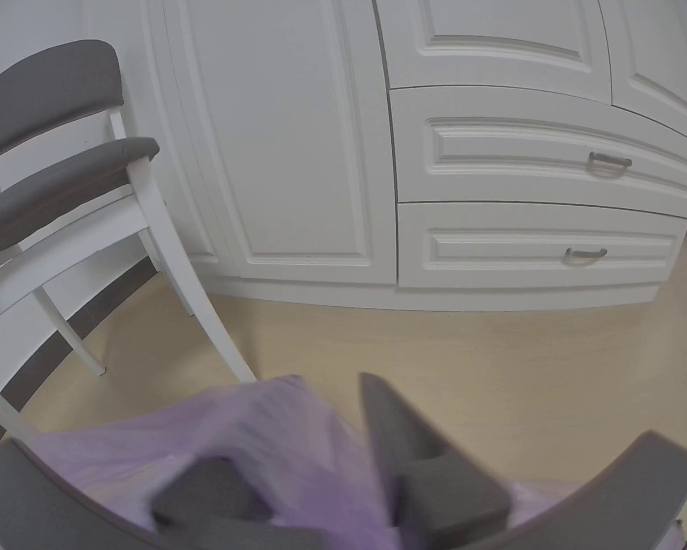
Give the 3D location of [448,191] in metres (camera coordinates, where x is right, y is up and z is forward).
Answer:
(0.176, 0.135, 0.352)

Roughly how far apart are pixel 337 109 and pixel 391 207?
18.5cm

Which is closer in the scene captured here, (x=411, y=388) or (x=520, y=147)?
(x=520, y=147)

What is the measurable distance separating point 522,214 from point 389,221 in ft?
0.79

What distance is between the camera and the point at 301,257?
0.50m

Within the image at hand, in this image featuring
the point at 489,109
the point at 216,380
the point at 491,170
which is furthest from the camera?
the point at 216,380

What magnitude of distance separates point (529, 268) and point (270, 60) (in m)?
0.60

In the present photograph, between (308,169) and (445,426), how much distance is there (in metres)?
0.48

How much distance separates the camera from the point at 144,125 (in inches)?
14.36

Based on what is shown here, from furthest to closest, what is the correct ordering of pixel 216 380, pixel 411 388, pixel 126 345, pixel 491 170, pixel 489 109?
1. pixel 126 345
2. pixel 216 380
3. pixel 411 388
4. pixel 491 170
5. pixel 489 109

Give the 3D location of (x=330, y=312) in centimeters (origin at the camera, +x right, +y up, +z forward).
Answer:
(-3.0, -9.2, 56.8)

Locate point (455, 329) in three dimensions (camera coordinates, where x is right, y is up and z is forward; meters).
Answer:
(0.242, -0.119, 0.472)

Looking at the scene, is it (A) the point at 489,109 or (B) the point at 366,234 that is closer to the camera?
(A) the point at 489,109

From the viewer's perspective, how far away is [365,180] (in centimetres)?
37.2

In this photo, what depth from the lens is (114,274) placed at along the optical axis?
0.65 metres

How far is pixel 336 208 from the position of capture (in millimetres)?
414

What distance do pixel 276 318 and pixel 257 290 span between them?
0.344 feet

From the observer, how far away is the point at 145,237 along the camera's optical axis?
1.966 feet

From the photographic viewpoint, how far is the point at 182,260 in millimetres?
231

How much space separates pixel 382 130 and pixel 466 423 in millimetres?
476

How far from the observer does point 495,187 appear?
1.079 ft

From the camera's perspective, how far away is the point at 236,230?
0.49m
